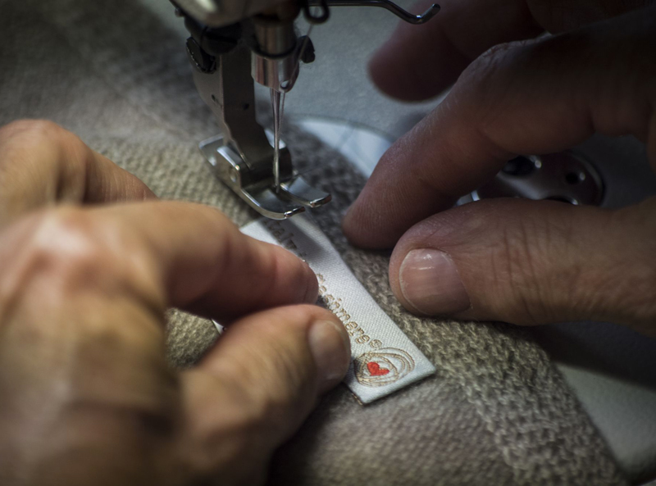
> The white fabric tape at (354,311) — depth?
20.3cm
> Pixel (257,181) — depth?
21.7cm
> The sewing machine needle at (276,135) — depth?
20.2cm
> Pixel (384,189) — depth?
21.7cm
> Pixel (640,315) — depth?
18.8cm
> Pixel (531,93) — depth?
19.1cm
